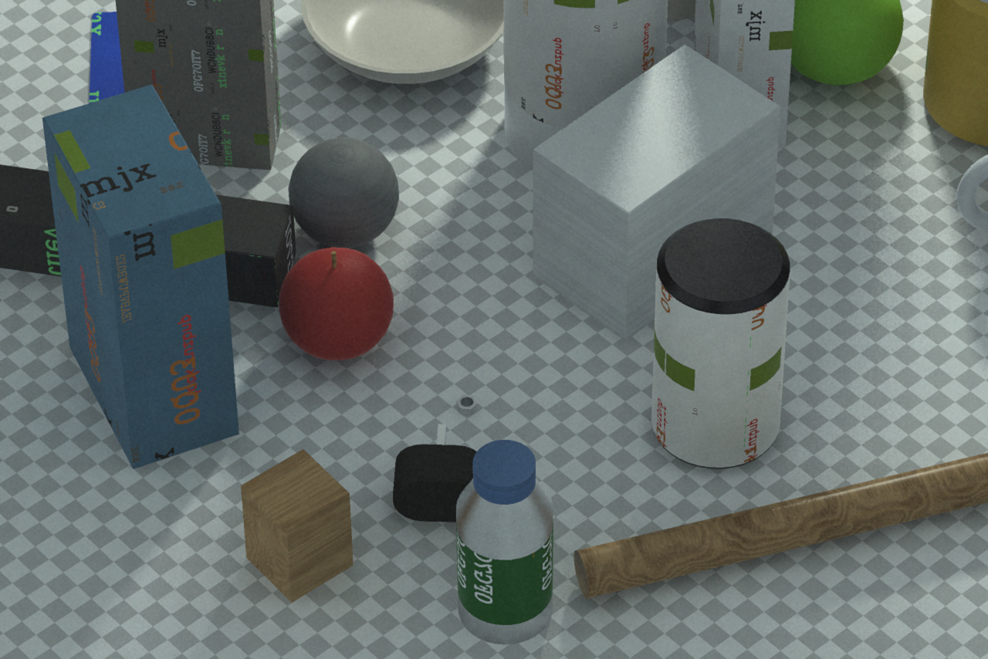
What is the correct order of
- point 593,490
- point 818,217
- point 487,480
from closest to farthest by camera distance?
point 487,480 < point 593,490 < point 818,217

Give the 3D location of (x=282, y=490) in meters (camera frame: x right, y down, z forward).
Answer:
(-0.103, 0.079, 1.962)

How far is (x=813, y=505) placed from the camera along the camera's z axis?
1992 mm

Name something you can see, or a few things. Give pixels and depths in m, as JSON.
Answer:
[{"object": "can", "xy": [719, 342], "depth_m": 1.971}, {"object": "bowl", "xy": [404, 35], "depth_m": 2.267}]

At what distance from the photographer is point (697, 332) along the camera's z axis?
1970 millimetres

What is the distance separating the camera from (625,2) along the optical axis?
2.10 m

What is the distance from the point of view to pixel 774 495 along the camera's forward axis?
6.663ft

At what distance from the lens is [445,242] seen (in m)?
2.16

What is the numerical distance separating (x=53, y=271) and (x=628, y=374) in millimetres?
314

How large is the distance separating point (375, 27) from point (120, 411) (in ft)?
1.14

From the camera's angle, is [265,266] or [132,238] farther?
[265,266]

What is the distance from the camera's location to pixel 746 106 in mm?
2092

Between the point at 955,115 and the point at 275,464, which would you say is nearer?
the point at 275,464

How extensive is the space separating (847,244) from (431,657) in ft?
1.18

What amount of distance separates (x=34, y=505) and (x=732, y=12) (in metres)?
0.45

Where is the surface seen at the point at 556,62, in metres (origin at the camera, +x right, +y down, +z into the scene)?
(0.033, -0.142, 2.128)

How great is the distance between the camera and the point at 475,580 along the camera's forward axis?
76.24 inches

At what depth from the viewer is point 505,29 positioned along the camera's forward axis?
2.15 m
